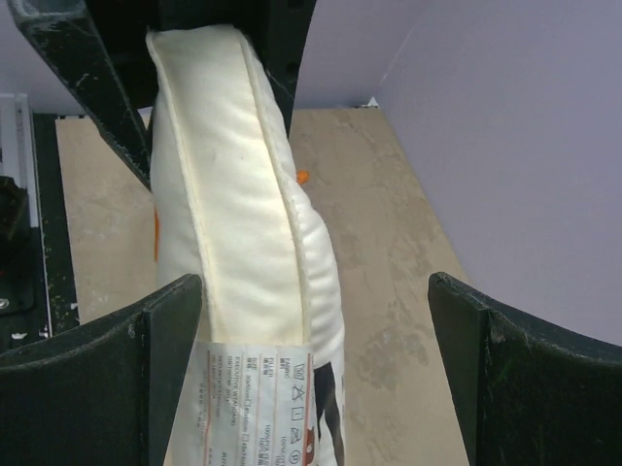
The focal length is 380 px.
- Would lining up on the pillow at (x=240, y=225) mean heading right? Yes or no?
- no
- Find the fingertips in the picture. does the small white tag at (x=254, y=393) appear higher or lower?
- lower
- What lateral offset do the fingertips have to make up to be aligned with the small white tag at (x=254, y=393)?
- 0.022 metres to the left
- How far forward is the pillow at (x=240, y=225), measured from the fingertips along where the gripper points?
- roughly 0.021 metres
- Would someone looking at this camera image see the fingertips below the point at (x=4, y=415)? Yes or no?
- no
